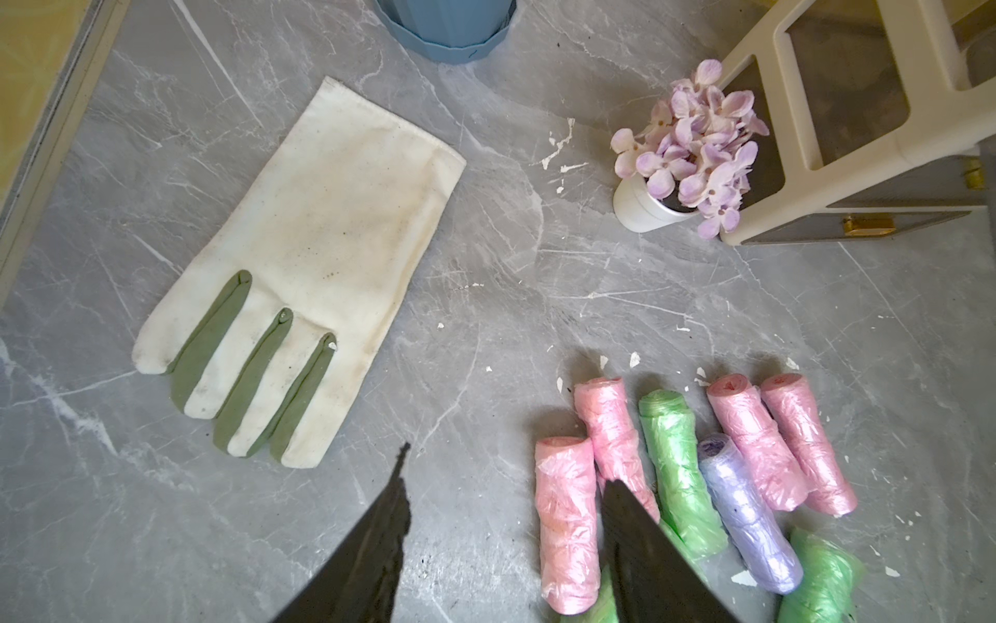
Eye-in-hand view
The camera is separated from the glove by 9.4 inches.
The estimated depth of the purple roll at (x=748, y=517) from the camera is 10.5 inches.
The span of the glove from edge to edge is 5.3 inches.
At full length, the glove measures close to 9.6 inches.
